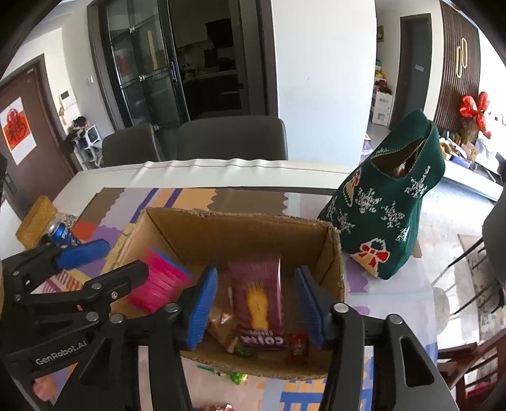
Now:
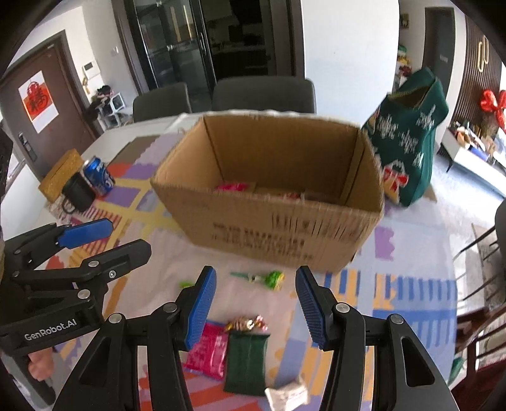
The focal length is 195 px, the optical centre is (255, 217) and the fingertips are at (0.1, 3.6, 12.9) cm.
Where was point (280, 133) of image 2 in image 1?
[234, 231]
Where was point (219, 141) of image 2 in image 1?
[170, 233]
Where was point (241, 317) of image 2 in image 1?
[211, 406]
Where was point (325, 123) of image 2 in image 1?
[287, 221]
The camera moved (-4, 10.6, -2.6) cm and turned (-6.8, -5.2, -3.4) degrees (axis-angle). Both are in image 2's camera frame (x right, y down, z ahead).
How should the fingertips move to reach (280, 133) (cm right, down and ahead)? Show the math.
In image 1: (234, 231)
Lens distortion: too large to triangulate
Depth by eye ≈ 25.5 cm
Right of the camera ≈ 3.4 cm
Down from the camera ≈ -11.8 cm
Offset = (right, down, depth) − fingertips = (3.4, -11.8, 25.5) − (0.1, 3.6, 12.9) = (3.3, -15.4, 12.6) cm
Would the fingertips close on that exact spot? no
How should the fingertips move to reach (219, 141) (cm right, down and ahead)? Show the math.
In image 1: (170, 233)
Lens distortion: too large to triangulate
Depth by eye ≈ 29.7 cm
Right of the camera ≈ -6.0 cm
Down from the camera ≈ -12.4 cm
Offset = (right, down, depth) − fingertips = (-6.0, -12.4, 29.7) − (0.1, 3.6, 12.9) = (-6.1, -16.0, 16.8) cm
Would the fingertips close on that exact spot? no
